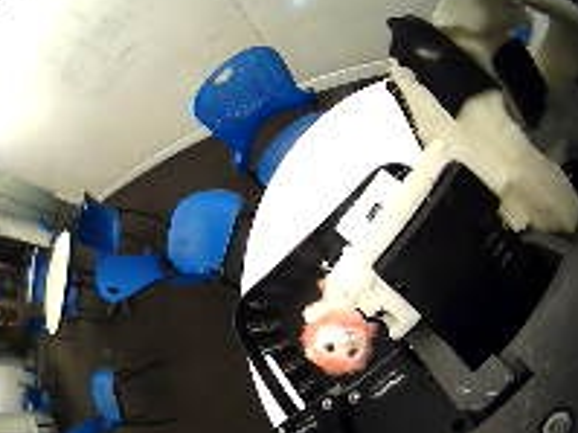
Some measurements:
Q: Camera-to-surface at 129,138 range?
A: 2.16 m.
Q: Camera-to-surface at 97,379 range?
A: 1.00 m.
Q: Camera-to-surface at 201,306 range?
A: 1.48 m.
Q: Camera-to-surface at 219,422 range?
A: 1.03 m.
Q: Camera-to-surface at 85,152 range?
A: 2.14 m.
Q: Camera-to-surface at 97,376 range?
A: 1.01 m.
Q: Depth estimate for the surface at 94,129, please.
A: 1.90 m.
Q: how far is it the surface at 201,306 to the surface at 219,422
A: 0.87 m.
